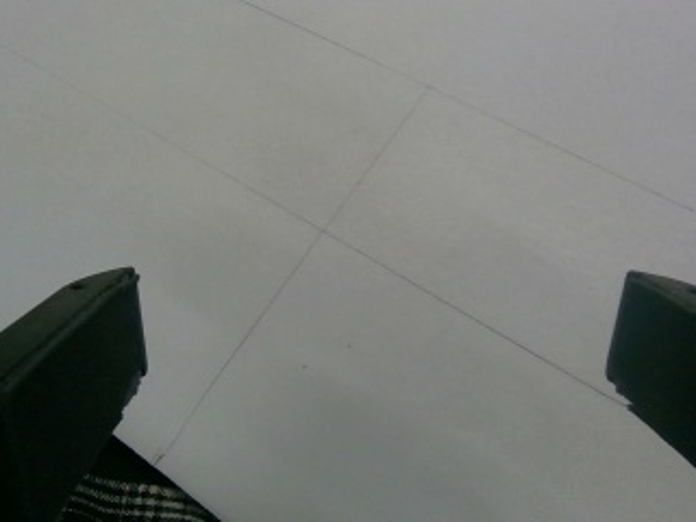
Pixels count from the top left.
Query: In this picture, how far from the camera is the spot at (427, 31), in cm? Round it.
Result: 24 cm
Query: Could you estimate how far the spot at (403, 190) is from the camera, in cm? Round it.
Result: 21 cm
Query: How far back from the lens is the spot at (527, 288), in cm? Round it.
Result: 19 cm
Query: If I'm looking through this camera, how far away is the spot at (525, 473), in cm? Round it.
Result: 17 cm
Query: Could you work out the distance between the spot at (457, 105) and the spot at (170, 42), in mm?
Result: 150 mm
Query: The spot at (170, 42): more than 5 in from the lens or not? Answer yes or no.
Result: yes
